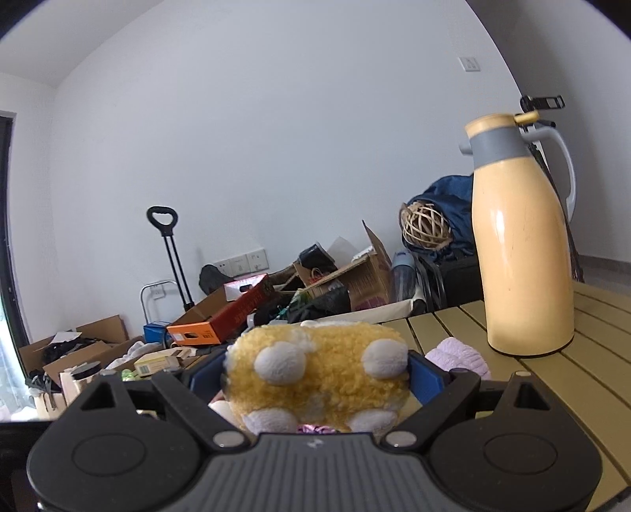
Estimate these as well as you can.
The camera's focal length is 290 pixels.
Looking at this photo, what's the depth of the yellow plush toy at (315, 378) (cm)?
The yellow plush toy at (315, 378) sits about 11.5 cm away.
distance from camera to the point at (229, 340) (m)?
Maybe 0.797 m.
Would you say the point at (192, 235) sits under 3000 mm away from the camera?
yes
